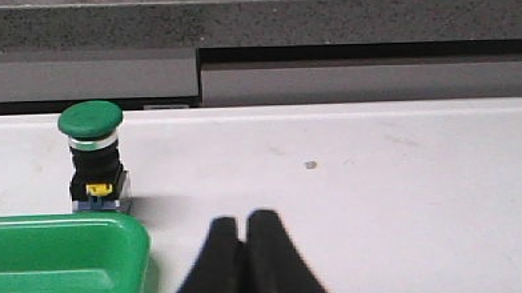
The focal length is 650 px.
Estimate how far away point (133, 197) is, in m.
0.450
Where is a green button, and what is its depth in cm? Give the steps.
Location: (87, 120)
Endpoints: (57, 120), (121, 120)
Size in the image = 121 - 57 = 64 px
Real size ≈ 3.8 cm
Distance = focal length · real size / size in the image = 650 · 3.8 / 64 = 38.6 cm
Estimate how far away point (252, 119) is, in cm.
54.4
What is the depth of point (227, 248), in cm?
9.8
